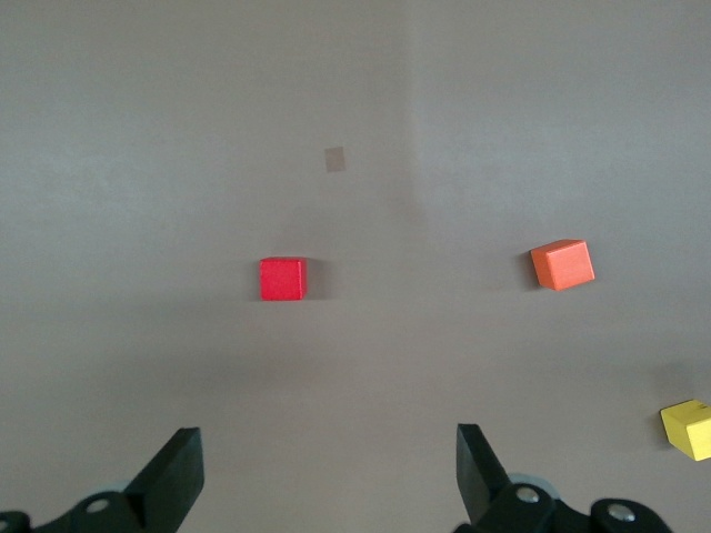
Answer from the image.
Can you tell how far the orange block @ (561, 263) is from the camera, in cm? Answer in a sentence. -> The orange block @ (561, 263) appears at a camera distance of 50.5 centimeters.
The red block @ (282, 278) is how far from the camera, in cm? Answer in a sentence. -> Seen from the camera, the red block @ (282, 278) lies at a depth of 50.5 centimeters.
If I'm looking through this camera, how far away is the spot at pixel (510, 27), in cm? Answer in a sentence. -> The z-distance from the camera to the spot at pixel (510, 27) is 52.3 centimeters.
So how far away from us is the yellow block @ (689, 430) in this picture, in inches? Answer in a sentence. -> From the lens, the yellow block @ (689, 430) is about 20.8 inches away.
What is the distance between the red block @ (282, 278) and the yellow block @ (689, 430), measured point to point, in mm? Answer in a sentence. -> The distance of the red block @ (282, 278) from the yellow block @ (689, 430) is about 533 millimeters.
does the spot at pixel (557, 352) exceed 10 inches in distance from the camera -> yes
